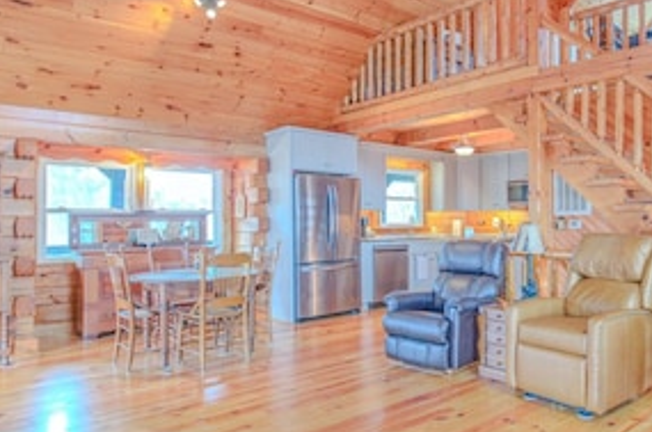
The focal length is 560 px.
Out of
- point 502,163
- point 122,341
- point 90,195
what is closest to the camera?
point 122,341

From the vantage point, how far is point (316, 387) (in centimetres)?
399

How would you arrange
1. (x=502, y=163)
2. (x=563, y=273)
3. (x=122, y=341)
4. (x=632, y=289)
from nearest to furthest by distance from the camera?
(x=632, y=289) → (x=563, y=273) → (x=122, y=341) → (x=502, y=163)

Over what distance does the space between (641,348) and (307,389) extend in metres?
2.22

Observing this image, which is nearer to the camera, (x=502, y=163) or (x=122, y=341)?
(x=122, y=341)

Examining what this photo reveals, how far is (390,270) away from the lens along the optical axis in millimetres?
7317

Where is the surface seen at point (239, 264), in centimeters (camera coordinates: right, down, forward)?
(-63, 40, 506)

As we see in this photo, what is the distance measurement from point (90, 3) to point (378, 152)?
3.64 metres

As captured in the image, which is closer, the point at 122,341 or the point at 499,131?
the point at 122,341

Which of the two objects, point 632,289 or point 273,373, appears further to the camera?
point 273,373

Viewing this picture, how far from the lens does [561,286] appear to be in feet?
13.7

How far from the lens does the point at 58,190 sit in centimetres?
644

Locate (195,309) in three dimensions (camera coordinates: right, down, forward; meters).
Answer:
(-0.89, 0.71, 4.69)

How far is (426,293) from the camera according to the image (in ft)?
14.9

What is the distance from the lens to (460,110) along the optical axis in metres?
5.56

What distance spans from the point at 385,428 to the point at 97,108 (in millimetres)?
4488

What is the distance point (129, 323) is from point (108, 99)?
247 centimetres

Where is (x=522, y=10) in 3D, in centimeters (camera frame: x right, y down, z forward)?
(192, -200, 510)

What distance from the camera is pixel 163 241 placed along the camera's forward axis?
20.9ft

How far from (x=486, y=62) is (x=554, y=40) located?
794 mm

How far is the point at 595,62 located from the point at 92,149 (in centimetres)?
505

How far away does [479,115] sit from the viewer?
18.9 ft

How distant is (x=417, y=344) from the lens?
13.7ft
